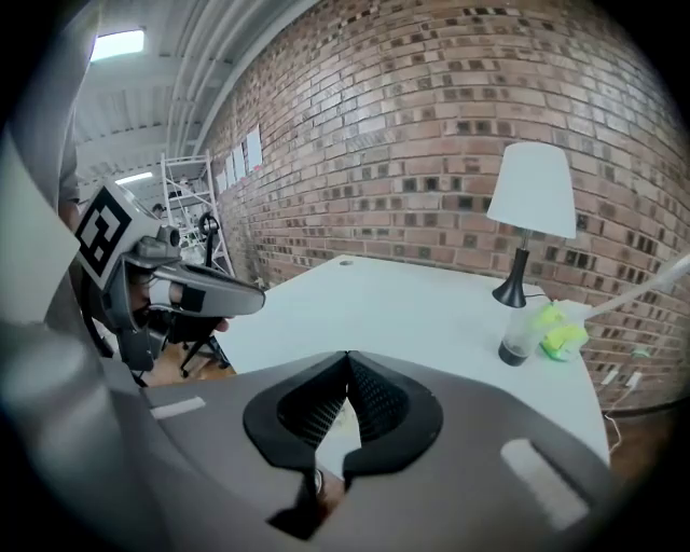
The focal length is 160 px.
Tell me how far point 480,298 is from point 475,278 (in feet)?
0.404

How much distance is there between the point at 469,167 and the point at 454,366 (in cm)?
53.5

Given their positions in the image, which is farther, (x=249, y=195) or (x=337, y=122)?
(x=249, y=195)

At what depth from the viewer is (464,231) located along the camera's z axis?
0.455 meters

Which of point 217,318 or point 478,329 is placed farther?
point 478,329

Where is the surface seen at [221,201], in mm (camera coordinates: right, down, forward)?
(-1480, -831, 1542)

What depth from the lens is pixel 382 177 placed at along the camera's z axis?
0.546 metres

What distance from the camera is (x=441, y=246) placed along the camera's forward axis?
0.517 metres

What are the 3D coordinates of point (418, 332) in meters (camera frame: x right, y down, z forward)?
(0.136, 0.116, 0.283)

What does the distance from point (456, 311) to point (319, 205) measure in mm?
716

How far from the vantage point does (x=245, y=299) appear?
136mm

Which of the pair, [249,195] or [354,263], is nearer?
[354,263]

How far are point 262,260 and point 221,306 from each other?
1.372m

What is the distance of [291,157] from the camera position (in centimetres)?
74.9

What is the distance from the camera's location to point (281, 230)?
1.011m

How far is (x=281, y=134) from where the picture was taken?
0.723 metres

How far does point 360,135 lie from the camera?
52.0 centimetres
